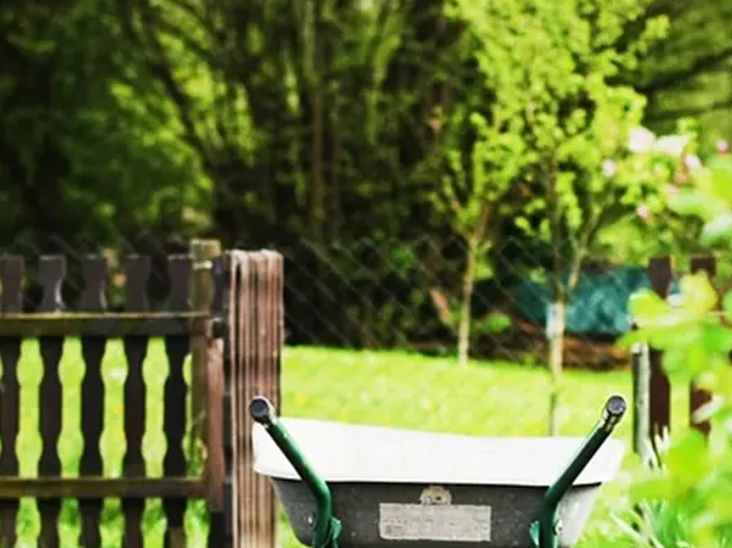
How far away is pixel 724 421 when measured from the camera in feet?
9.02

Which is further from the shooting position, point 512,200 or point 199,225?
point 199,225

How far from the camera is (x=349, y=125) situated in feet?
62.1

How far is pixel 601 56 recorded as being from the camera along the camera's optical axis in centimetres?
1239

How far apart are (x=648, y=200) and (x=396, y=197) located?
6.41 meters

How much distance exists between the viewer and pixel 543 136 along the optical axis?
39.9ft

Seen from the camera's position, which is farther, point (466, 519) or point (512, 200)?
point (512, 200)

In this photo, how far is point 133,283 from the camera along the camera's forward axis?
7314mm

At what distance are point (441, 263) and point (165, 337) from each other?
11.2m

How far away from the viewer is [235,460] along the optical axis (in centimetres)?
691

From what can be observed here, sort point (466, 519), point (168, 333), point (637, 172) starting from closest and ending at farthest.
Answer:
point (466, 519) < point (168, 333) < point (637, 172)

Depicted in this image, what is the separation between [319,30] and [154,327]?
39.4 ft

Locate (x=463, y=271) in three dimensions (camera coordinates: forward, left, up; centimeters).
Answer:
(1765, -89, 2)

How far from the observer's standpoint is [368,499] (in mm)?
4135

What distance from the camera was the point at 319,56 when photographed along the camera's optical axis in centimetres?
1882

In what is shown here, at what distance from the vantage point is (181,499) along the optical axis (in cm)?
716

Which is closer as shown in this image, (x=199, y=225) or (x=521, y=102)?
(x=521, y=102)

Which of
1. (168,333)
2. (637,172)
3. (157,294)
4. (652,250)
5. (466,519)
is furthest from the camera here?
(157,294)

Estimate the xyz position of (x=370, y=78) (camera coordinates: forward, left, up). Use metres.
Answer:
(18.89, -0.04, 1.90)

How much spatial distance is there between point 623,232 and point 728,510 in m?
14.9

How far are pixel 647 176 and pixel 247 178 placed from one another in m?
8.25

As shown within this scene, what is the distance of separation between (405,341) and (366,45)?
4029 millimetres

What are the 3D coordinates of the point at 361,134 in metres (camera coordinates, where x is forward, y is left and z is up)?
(18.90, 0.04, 1.35)
